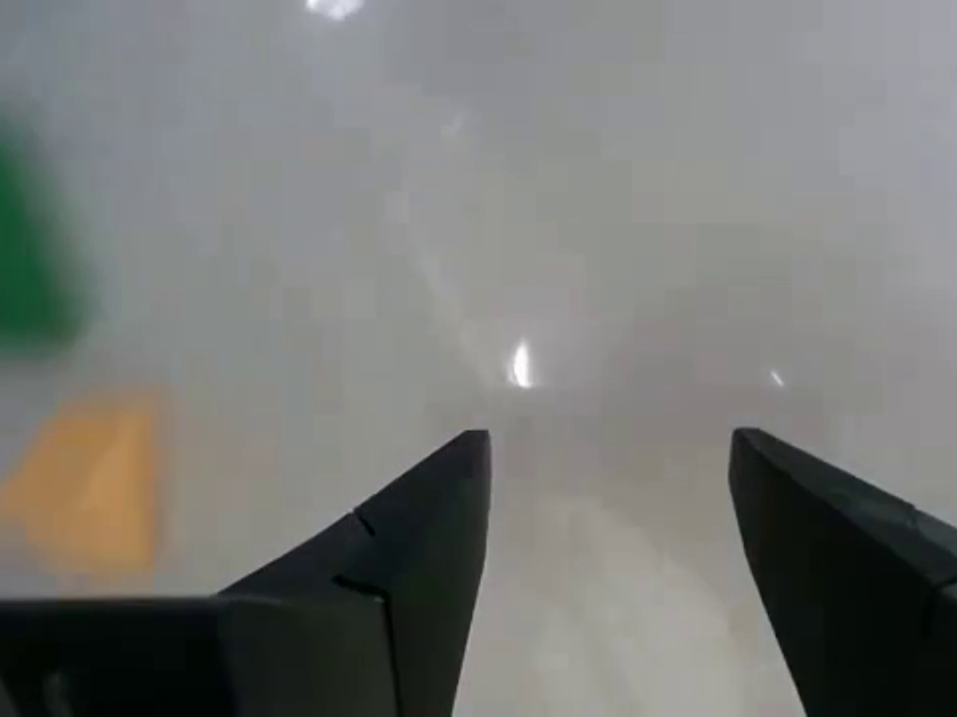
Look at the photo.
Would the orange block near (92, 478) have to move rightward in the picture to reach its centre?

yes

If the orange block near (92, 478) were pushed farther away from the gripper in the camera view, which side of the gripper would it end up on, left or right?

left

Turn this photo upside down. Is the green block near (4, 238) then to the left or right of the gripper?

right

